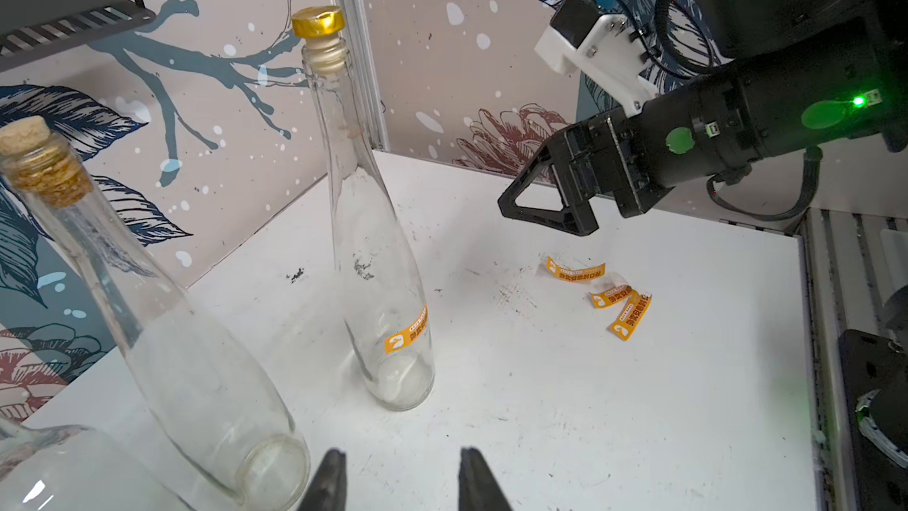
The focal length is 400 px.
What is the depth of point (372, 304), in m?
0.317
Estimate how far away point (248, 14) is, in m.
0.616
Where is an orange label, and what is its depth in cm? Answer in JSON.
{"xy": [409, 334], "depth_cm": 33.9}
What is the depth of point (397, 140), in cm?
89.0
